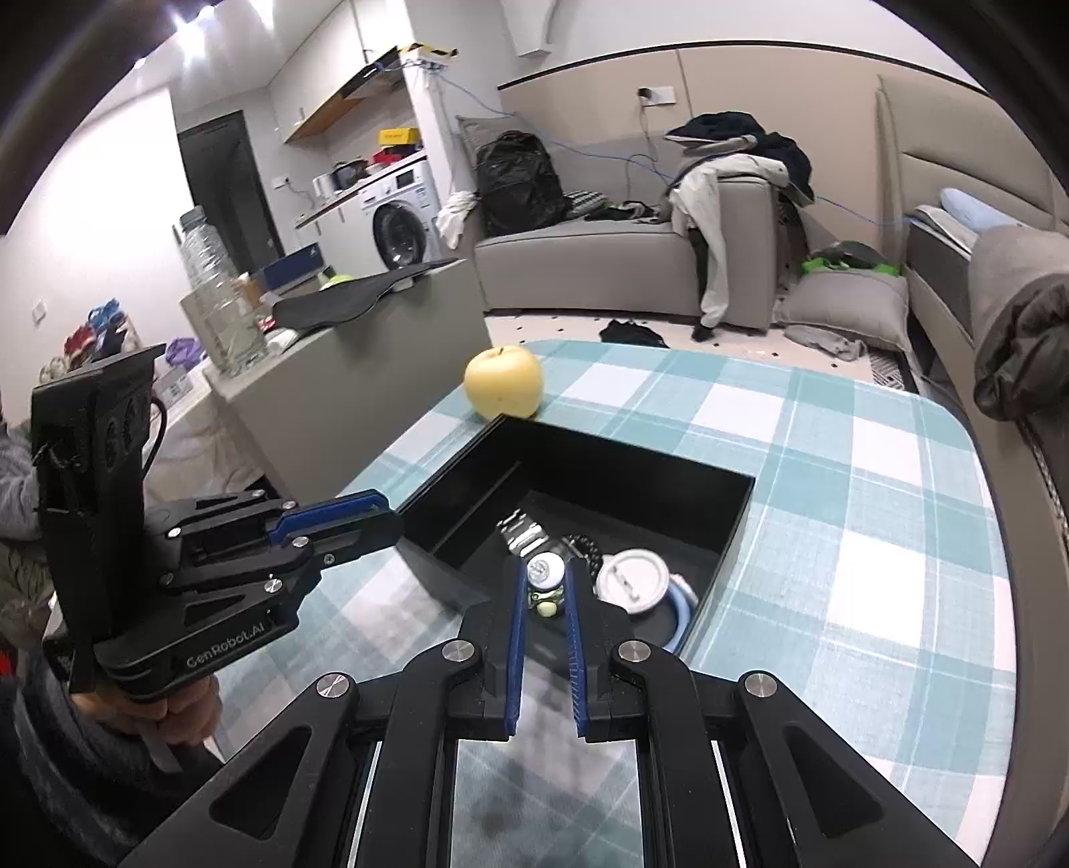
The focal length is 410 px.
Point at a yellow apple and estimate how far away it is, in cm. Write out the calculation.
Pixel: (504, 382)
Edges: (461, 385), (543, 379)
Span in pixels = √((543 − 461)² + (385 − 379)²) = 82 px
Real span ≈ 7.6 cm
Distance from the camera = focal length × real span / span in pixels = 410 × 7.6 / 82 = 38.0 cm
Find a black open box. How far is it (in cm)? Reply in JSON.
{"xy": [641, 461], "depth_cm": 23.2}
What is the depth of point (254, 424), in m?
0.345
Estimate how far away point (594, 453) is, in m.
0.250
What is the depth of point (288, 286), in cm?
120.1
